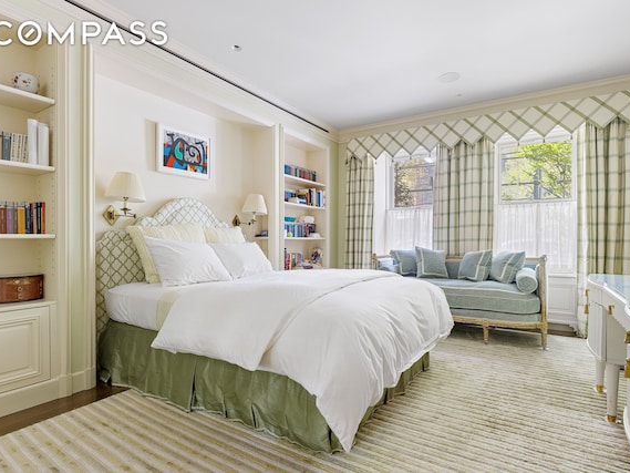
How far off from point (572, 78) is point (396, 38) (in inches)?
81.7

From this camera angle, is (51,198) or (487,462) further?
(51,198)

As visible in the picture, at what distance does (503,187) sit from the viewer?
4.59 meters

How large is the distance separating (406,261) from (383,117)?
1.98 meters

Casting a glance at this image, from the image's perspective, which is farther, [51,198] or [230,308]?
[51,198]

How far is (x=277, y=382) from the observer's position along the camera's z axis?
183 cm

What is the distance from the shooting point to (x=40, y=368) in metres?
2.32

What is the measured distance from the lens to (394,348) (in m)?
1.90

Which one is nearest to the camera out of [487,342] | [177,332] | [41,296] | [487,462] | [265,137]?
[487,462]

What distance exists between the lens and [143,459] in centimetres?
169

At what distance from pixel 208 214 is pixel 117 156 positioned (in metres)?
0.99

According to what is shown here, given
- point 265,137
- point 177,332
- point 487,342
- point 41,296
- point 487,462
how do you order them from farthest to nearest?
point 265,137
point 487,342
point 41,296
point 177,332
point 487,462

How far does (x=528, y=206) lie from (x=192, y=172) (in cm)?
395

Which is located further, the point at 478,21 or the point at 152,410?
the point at 478,21

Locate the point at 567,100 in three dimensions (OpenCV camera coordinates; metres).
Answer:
(2.76, -1.49, 3.91)

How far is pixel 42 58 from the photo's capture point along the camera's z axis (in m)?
2.52

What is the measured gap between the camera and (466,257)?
14.0ft

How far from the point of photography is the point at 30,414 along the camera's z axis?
2171 millimetres

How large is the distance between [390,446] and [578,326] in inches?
126

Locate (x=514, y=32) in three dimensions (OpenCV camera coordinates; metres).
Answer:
(1.59, -1.62, 2.86)

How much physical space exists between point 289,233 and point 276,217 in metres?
0.45

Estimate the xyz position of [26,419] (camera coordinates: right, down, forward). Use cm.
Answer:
(-165, 104, 212)

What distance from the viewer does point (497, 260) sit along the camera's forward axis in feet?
13.2
